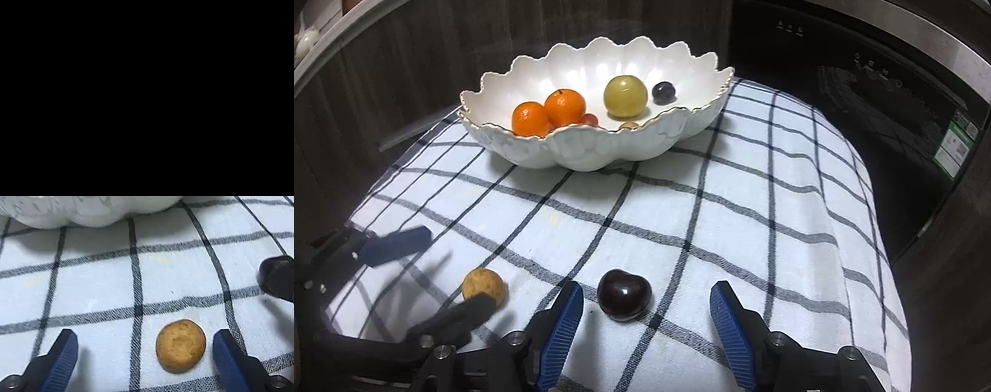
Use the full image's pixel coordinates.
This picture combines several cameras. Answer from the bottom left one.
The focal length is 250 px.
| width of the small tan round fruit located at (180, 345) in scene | 0.026 meters. |
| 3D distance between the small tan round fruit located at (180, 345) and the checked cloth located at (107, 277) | 0.081 meters. |
